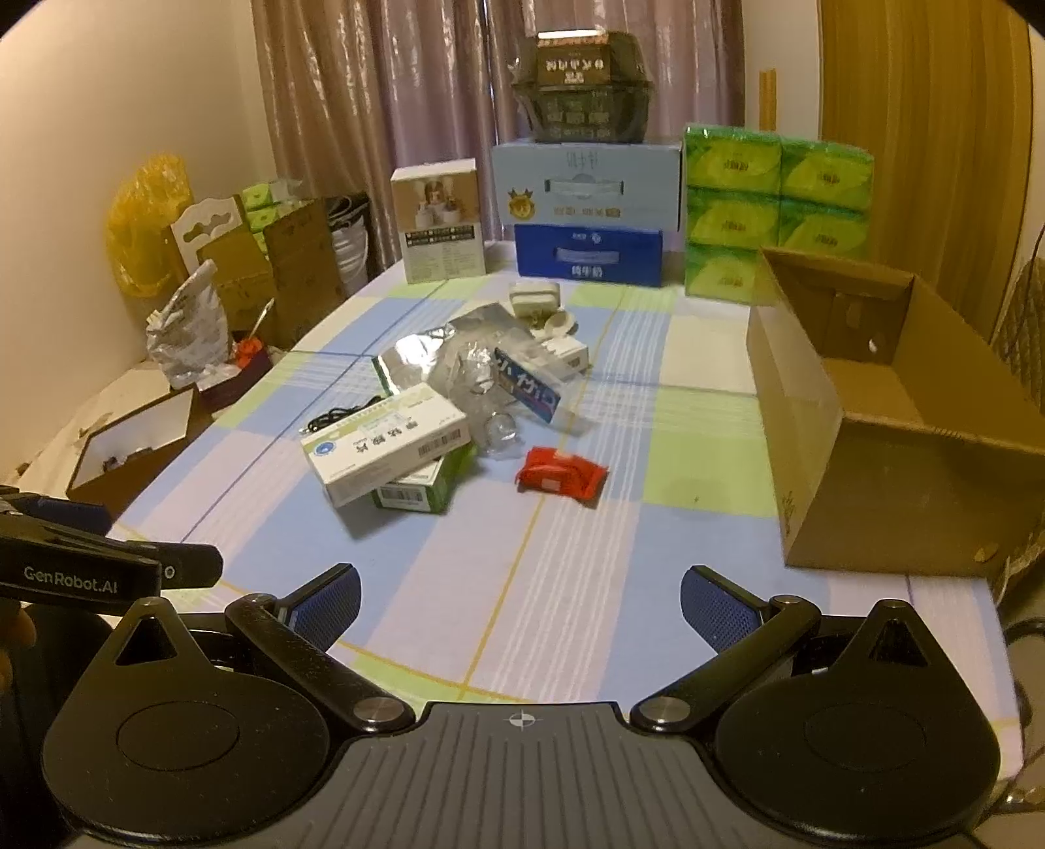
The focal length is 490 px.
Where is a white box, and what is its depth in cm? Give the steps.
Position in the image: (415, 426)
Opposite edges: (316, 474), (455, 406)
Size in the image = √((455 - 316)² + (474 - 406)²) = 155 px
Physical size ≈ 11.7 cm
Distance from the camera = focal length · physical size / size in the image = 490 · 11.7 / 155 = 37.0 cm
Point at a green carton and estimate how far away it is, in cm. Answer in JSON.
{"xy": [723, 157], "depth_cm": 50.0}
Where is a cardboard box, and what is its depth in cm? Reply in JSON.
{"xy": [905, 440], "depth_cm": 20.9}
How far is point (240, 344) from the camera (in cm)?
116.0
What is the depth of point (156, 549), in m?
0.139
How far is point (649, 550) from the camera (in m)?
0.322
